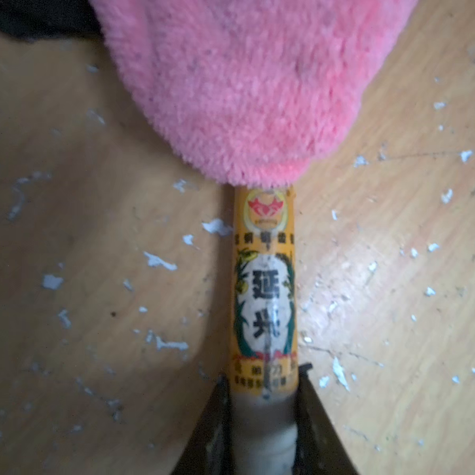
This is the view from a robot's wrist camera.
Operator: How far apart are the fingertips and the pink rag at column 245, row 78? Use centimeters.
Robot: 9.5 cm in a straight line.
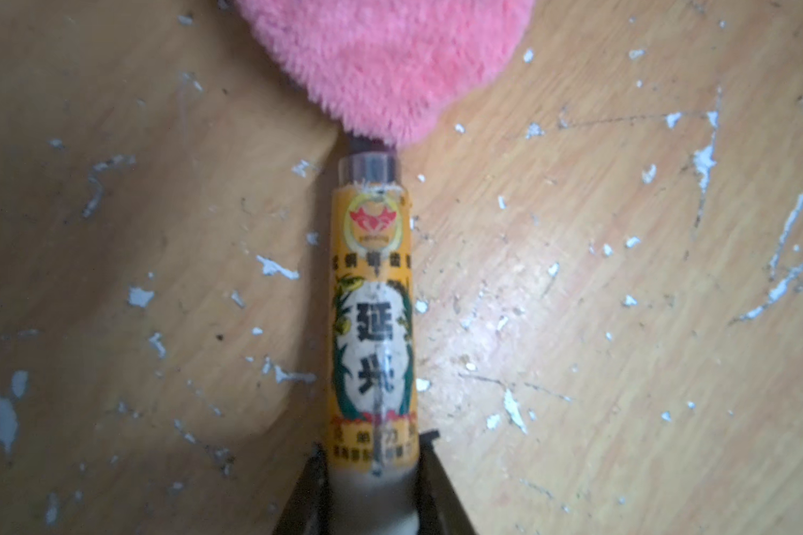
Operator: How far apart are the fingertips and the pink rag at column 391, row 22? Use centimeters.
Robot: 10.4 cm in a straight line.
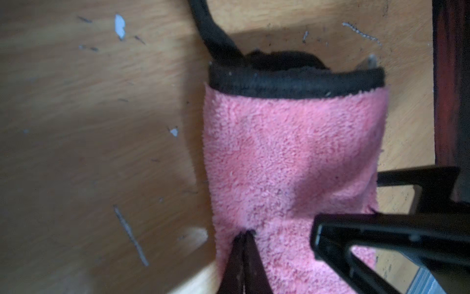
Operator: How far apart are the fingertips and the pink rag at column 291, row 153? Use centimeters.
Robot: 5.6 cm in a straight line.
